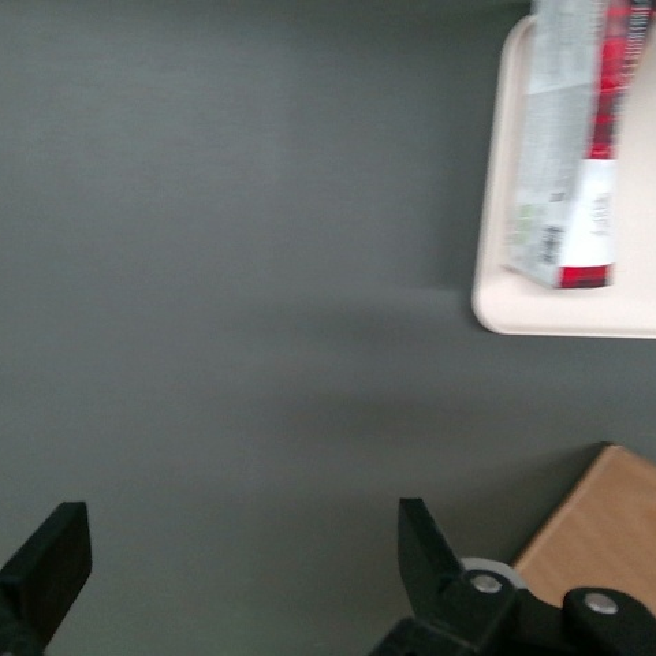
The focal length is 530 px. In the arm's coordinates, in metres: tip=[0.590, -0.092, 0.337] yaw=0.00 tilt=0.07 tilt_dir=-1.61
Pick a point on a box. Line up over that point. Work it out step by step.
Box: pixel (576, 151)
Where the gripper would land: (263, 308)
Error right in the picture ≈ 0.224 m
Error up in the picture ≈ 0.125 m
Picture right, in the arm's axes = (cos(yaw), sin(yaw)) = (cos(0.00), sin(0.00)) = (1.000, 0.000)
Picture up, in the arm's axes = (-sin(yaw), cos(yaw)) = (0.000, 1.000)
Move = error right × picture right + error up × picture up = 0.224 × (1.000, 0.000) + 0.125 × (0.000, 1.000) = (0.224, 0.125) m
New position = tip + move = (0.590, -0.092) + (0.224, 0.125) = (0.814, 0.033) m
Length of the move = √(0.224² + 0.125²) = 0.257 m
Lined up already (within 0.02 m)? 0.257 ≥ 0.02, so no
